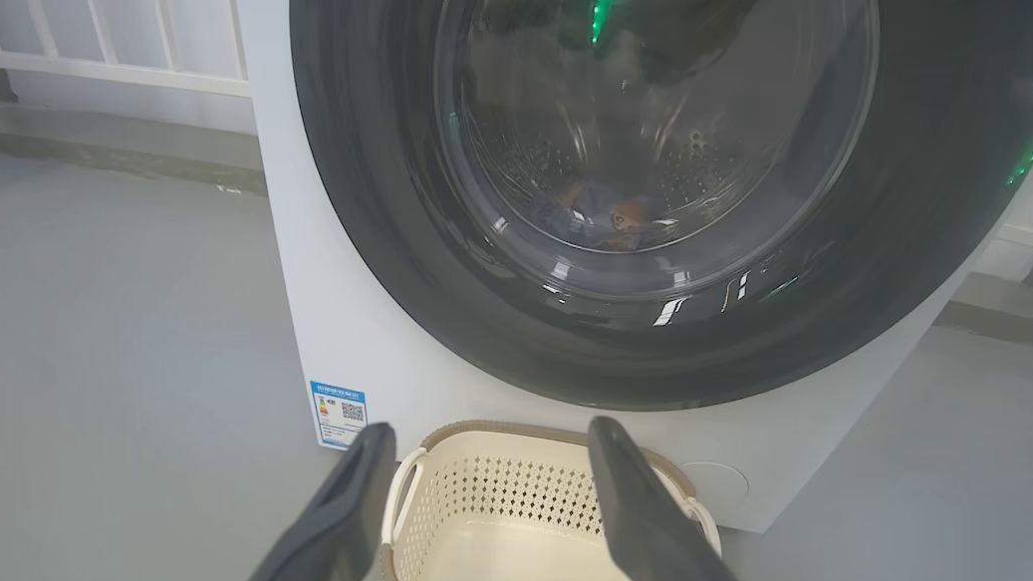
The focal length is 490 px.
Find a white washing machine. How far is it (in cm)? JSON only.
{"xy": [640, 205], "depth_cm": 39.3}
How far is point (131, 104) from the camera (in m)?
1.337
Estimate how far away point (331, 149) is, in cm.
36.1
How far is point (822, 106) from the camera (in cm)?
31.2
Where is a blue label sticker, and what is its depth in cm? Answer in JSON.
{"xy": [339, 402], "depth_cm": 57.2}
